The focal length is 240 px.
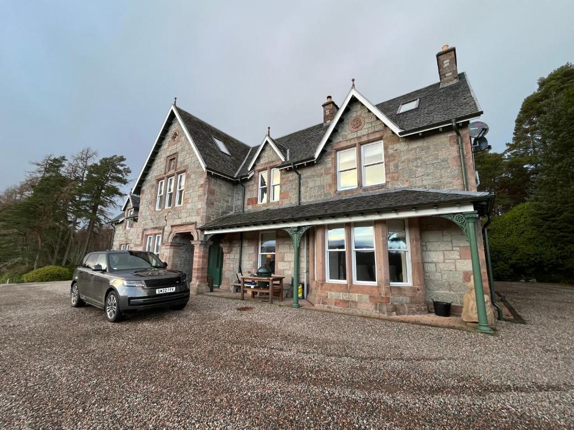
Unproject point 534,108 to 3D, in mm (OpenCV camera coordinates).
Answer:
(26907, -11610, 25750)

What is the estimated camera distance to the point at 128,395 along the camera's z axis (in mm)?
3086

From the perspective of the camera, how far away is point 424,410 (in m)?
2.83

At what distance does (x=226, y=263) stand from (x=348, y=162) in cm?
835

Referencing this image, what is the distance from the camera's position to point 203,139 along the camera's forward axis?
14828 mm

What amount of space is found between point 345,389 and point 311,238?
685 cm

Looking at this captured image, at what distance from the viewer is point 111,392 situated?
315 cm

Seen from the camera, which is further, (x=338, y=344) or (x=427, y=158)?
(x=427, y=158)

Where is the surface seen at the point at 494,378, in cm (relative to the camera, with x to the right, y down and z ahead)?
(316, 250, 362)

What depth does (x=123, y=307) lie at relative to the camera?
6328 mm

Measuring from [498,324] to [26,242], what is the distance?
36.8 meters

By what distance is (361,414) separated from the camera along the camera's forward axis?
272cm

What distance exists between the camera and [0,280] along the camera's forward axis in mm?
23281

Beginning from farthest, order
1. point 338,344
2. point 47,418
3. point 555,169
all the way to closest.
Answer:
1. point 555,169
2. point 338,344
3. point 47,418

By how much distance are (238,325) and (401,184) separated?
7.29m

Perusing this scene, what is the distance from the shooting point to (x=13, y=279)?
2150 centimetres

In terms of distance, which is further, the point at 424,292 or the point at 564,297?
the point at 564,297

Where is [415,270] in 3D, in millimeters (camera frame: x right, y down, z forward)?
(4123, 1769, 7590)

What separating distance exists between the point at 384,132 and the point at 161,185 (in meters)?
13.6

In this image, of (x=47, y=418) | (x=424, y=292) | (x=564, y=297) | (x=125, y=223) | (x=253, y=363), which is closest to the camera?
(x=47, y=418)

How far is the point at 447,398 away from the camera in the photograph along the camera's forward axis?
3049mm

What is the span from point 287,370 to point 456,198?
5778mm
